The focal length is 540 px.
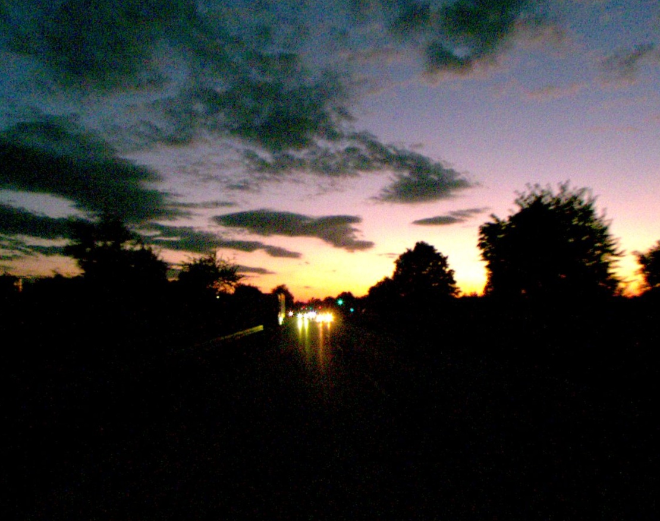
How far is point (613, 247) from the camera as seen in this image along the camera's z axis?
43.5 metres

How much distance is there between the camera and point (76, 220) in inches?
2077

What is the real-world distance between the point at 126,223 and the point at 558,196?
4041 centimetres

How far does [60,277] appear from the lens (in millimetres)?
39730

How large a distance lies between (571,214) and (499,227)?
9005 mm

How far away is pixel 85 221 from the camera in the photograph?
53.3 metres

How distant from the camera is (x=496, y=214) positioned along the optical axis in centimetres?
5291

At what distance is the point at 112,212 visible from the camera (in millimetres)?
53874

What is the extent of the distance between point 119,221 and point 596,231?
43358mm

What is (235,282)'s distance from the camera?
7748 cm

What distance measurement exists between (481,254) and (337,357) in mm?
36754

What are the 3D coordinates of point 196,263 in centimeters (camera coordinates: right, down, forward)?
(-1950, 69, 7552)

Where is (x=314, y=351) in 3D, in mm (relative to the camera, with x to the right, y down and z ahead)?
(-860, 3815, 21963)

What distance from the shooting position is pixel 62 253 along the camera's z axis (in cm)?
5217

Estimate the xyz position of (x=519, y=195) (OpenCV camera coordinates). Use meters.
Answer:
(14.74, -4.95, 45.16)

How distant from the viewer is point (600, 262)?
140 ft
